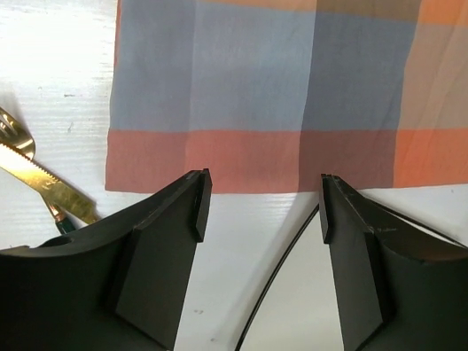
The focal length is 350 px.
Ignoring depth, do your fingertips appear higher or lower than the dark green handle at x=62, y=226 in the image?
higher
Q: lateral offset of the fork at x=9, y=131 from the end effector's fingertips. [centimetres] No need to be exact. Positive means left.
+19
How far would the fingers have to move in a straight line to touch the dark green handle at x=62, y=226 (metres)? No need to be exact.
0.22
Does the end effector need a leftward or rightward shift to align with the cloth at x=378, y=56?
right
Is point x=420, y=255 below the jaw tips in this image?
yes
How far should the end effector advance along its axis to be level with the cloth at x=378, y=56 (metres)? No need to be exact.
0.18
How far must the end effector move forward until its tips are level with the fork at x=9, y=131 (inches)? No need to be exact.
3
